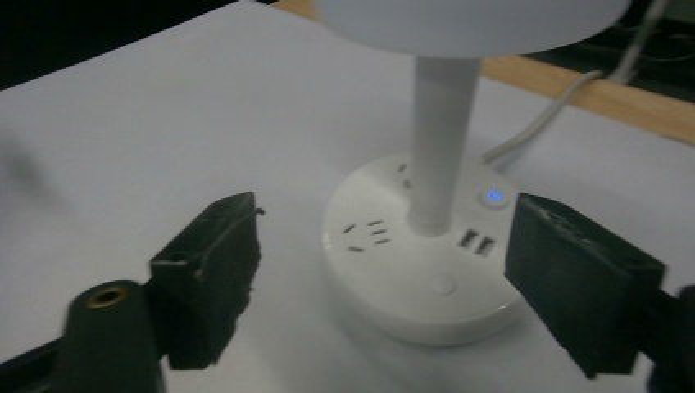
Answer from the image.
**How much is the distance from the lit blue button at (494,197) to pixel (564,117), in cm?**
My estimate is 15 cm.

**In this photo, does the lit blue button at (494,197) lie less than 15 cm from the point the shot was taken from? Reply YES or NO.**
NO

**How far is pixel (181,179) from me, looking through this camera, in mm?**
Close to 271 mm.

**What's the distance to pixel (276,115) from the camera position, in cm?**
Estimated at 32 cm.

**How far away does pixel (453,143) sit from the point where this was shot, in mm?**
Around 144 mm.

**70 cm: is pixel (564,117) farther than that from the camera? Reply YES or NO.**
NO

